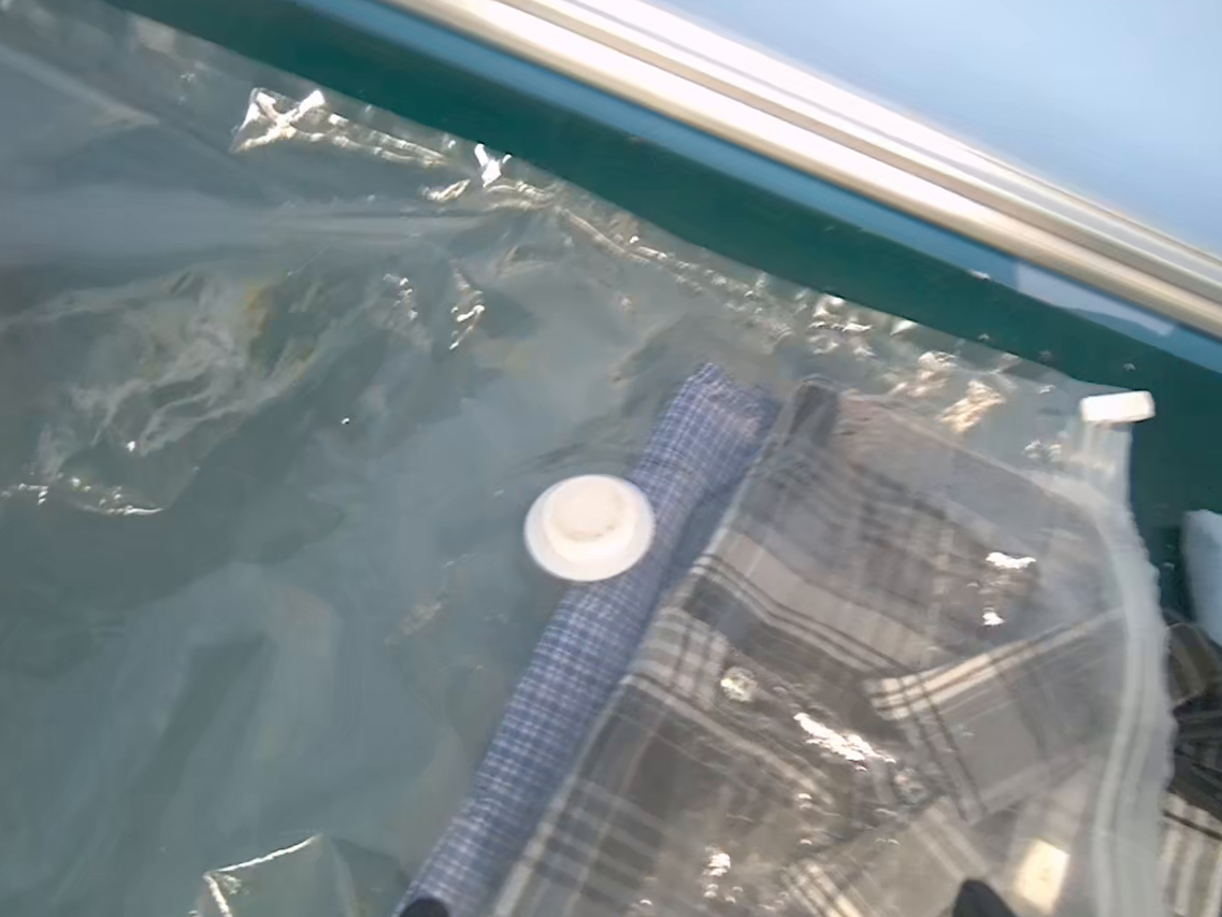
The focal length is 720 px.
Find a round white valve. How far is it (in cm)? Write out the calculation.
Position in the image: (591, 518)
Edge pixels: (589, 475), (589, 581)
Apparent span = 581 - 475 = 106 px
Actual span ≈ 3.8 cm
Distance = focal length * actual span / apparent span = 720 * 3.8 / 106 = 25.8 cm
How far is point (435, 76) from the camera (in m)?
0.381
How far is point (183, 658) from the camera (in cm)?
25.0
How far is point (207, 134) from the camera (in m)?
0.322
